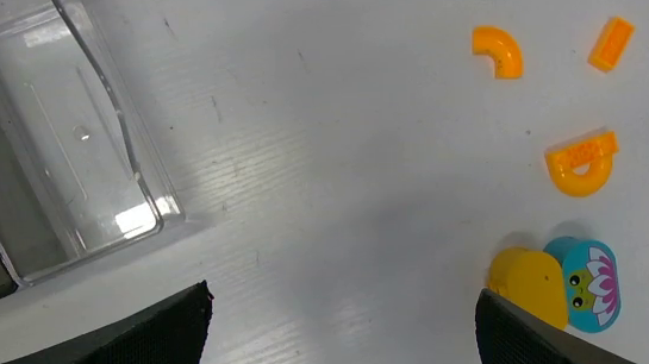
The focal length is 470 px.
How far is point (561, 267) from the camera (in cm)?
30.3
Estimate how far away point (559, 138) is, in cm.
32.7
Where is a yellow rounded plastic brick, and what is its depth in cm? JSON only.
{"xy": [493, 43], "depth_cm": 31.1}
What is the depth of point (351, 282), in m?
0.322
